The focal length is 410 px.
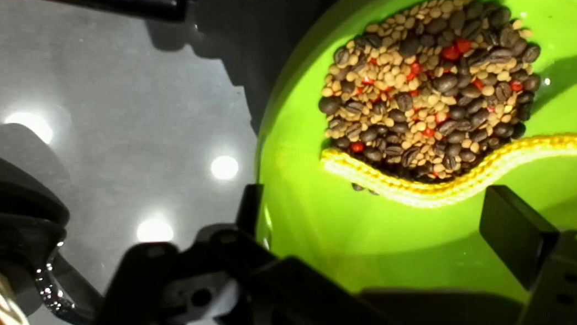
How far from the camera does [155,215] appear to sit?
26.6 centimetres

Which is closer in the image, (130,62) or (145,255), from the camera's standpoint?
(145,255)

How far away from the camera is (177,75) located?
0.213 meters

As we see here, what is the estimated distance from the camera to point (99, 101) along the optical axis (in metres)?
0.217

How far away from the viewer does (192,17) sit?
19.7 cm

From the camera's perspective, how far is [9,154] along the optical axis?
230 millimetres

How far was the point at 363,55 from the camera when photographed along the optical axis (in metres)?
0.204

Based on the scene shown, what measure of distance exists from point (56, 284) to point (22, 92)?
5.23 inches

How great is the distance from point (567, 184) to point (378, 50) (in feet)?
0.434

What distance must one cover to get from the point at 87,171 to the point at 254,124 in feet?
0.335

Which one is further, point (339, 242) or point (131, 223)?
point (131, 223)

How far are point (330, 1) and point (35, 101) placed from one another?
6.29 inches

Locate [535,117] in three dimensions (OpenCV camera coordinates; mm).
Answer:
(141, -26, 228)

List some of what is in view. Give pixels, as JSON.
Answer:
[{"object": "yellow cord", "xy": [427, 193]}]

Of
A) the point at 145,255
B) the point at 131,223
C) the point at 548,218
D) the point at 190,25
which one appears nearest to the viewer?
the point at 145,255

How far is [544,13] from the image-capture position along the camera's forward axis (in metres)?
0.194

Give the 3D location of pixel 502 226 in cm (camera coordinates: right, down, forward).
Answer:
(7.7, 2.3, 14.4)

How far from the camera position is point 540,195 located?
0.231 meters
